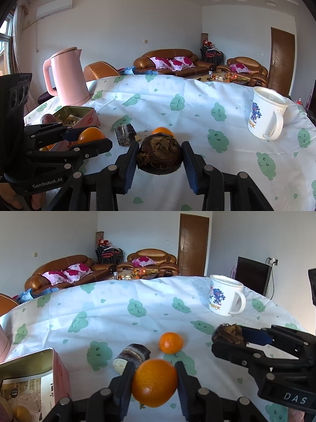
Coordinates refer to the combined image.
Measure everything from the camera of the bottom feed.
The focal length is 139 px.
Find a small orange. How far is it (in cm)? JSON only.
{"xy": [171, 342], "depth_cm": 21.0}
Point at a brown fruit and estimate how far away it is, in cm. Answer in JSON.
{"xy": [228, 333], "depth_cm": 13.1}
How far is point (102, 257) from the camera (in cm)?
337.8
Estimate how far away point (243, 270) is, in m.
1.444
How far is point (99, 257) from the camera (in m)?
3.412
